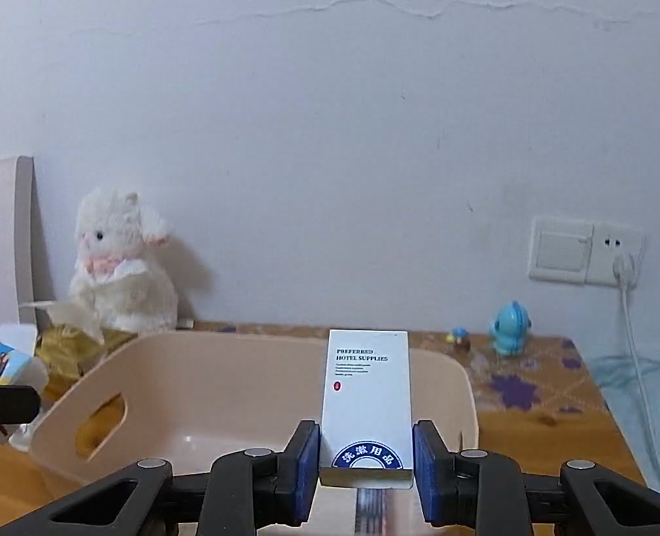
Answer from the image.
Question: Estimate the camera's range to the wall socket. Give it in centimeters. Write "can't see it" for anything that's not in the picture.
Answer: 62cm

Question: Nearer to camera: the point at (499,300), or the point at (249,497)?
Answer: The point at (249,497)

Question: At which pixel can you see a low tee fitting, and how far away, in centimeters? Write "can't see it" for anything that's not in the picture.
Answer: can't see it

